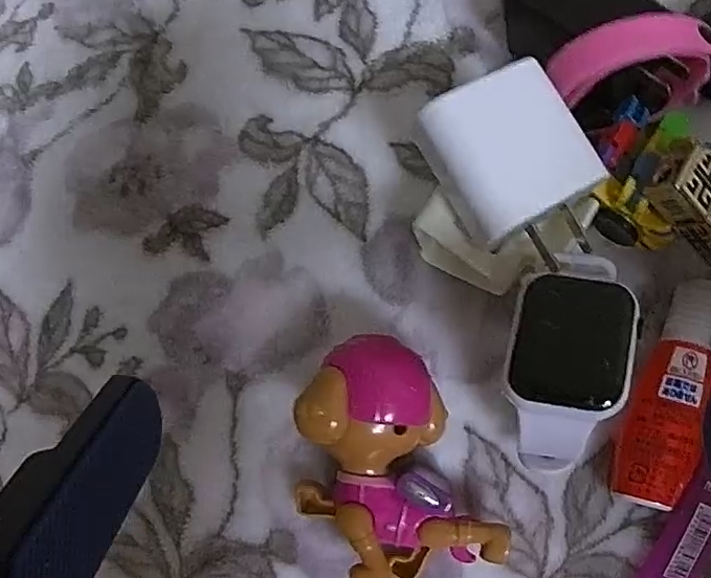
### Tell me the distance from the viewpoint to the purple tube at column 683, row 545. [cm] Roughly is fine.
Its depth is about 17 centimetres.

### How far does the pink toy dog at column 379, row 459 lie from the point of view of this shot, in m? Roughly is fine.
The depth is 0.19 metres.

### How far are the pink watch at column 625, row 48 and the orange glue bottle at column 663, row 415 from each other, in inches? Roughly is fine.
5 inches or so.

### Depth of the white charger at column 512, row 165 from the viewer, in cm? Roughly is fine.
17 centimetres from the camera.

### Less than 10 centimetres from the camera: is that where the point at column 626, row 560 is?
no

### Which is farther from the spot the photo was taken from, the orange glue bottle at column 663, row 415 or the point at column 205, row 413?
The point at column 205, row 413 is deeper.

